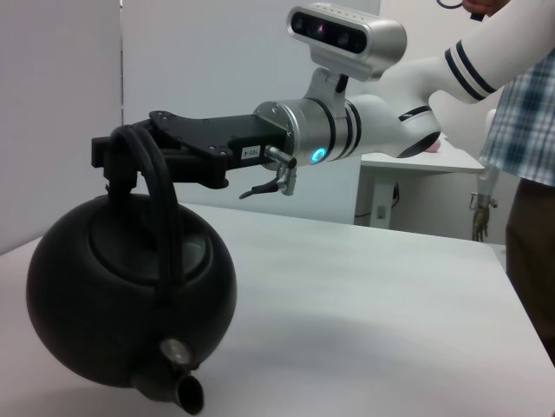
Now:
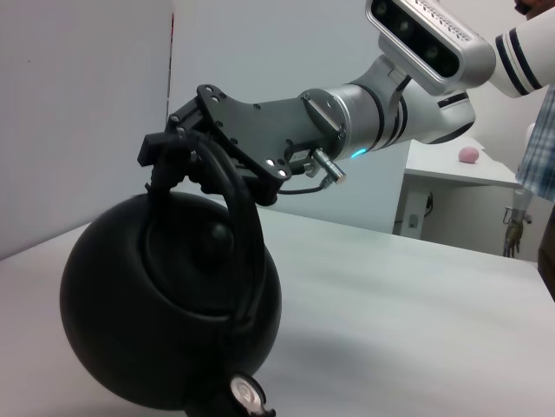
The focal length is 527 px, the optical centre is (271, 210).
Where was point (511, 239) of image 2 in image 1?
[478, 224]
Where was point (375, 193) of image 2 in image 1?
[336, 186]
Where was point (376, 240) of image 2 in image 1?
[339, 232]
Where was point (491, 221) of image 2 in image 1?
[457, 207]
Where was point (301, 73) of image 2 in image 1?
[254, 73]
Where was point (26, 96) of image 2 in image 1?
out of view
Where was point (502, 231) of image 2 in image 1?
[469, 217]
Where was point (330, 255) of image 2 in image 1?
[294, 251]
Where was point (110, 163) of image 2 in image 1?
[67, 174]
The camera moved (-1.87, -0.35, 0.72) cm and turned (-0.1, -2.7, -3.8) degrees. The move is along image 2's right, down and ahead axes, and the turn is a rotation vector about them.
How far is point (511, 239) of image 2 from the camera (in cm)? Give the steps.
Match in image 1: (478, 224)
Lens distortion: small
With the camera's turn undone = (478, 224) rotated by (0.1, 2.7, 3.8) degrees = (506, 238)
Disparity in x = 506 - 511 = -5 px, too small to triangulate
Estimated depth: about 234.6 cm
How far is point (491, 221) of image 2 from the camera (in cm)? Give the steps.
Match in image 1: (457, 207)
Lens distortion: small
With the camera's turn undone = (457, 207) rotated by (0.1, 2.7, 3.8) degrees = (485, 219)
Disparity in x = 485 - 491 = -6 px, too small to triangulate
Estimated depth: about 236.2 cm
